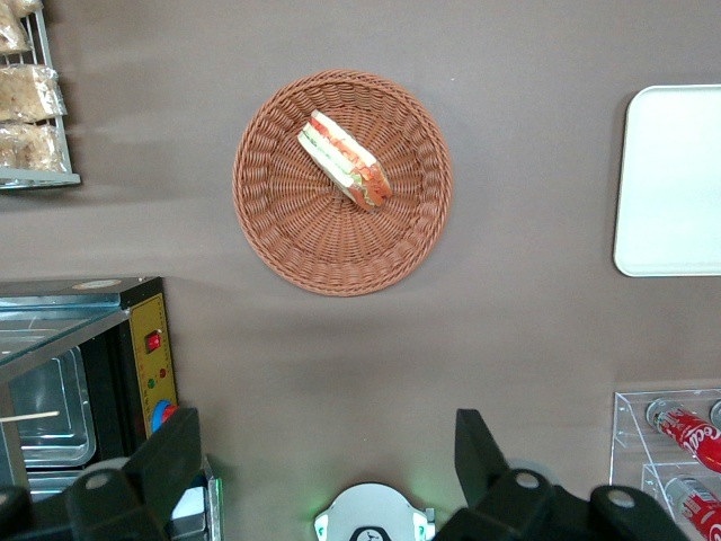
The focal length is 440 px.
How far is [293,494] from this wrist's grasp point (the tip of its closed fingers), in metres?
0.655

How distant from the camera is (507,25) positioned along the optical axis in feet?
1.930

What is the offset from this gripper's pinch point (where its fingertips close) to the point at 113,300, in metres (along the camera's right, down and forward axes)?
(-0.300, -0.022, 0.378)

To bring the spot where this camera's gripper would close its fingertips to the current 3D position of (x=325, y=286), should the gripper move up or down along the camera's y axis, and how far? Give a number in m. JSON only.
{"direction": "up", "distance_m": 0.038}

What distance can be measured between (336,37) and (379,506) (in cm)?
68.8

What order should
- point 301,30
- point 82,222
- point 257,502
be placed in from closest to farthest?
point 301,30 < point 82,222 < point 257,502

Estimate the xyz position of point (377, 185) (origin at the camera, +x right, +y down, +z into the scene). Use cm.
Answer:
(1.8, -11.3, 54.4)

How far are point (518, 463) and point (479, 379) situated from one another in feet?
0.531

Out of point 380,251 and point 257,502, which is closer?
point 380,251

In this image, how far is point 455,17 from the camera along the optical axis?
58.8 centimetres

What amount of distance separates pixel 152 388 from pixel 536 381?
57.6 centimetres

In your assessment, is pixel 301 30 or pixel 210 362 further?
pixel 210 362

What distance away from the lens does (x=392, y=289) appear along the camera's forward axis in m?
0.660

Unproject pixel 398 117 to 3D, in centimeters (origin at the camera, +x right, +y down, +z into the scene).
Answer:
(4.7, -21.4, 58.8)

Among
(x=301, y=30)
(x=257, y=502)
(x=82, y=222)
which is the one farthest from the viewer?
(x=257, y=502)

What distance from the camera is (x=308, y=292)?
66.4 cm

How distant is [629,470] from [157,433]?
2.645 ft

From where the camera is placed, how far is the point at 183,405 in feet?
2.307

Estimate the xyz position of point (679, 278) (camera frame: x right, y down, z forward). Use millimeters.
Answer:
(471, 4, 646)

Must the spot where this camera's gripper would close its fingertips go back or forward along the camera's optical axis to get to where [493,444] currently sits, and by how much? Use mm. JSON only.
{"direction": "back", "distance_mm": 40}

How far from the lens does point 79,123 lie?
0.625 m

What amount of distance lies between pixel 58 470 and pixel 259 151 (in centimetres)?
51.5

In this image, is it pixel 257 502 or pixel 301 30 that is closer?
pixel 301 30

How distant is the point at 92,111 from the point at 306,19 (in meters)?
0.331

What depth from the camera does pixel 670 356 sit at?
0.670 m

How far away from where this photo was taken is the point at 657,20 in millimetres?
582

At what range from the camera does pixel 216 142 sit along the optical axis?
626mm
